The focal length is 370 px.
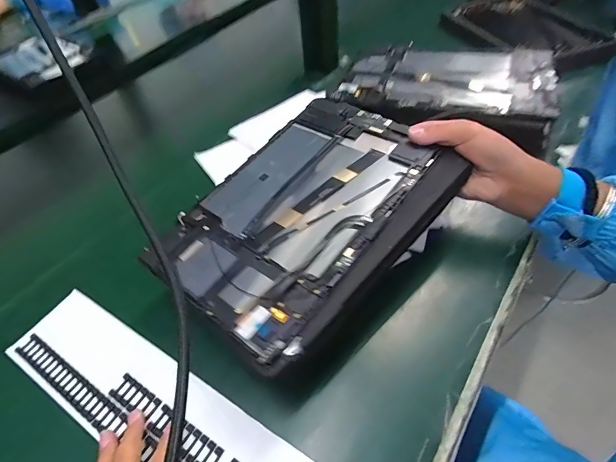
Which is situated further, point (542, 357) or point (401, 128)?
point (542, 357)

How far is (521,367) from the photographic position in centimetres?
74.2

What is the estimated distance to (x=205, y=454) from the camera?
0.254 m

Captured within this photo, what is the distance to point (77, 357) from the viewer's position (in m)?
0.307

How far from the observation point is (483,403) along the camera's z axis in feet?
1.538

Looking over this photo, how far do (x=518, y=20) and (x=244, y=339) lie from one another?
27.07 inches

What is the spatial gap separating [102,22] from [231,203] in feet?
2.781

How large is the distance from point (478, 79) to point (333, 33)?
0.763 ft

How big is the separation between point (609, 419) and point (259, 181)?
2.561 feet

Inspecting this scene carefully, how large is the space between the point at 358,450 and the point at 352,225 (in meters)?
0.156

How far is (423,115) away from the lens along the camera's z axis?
408 mm

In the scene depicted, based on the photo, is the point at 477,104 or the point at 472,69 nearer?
the point at 477,104

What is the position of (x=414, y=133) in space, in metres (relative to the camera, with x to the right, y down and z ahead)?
(0.092, -0.084, 0.315)

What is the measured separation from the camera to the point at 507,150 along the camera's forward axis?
30.2cm

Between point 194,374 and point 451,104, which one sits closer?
point 194,374

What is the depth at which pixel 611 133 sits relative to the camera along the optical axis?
70.3 centimetres

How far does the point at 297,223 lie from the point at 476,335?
0.169m

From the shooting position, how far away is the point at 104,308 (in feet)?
1.092

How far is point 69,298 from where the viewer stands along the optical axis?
0.345 metres

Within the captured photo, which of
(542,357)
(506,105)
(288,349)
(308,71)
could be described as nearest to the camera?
(288,349)

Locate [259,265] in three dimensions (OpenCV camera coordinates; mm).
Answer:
(-36, 26, 272)

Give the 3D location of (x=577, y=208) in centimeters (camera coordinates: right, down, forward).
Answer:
(21.4, -1.7, 29.0)

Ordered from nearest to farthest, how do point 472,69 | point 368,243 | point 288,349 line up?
point 288,349 → point 368,243 → point 472,69
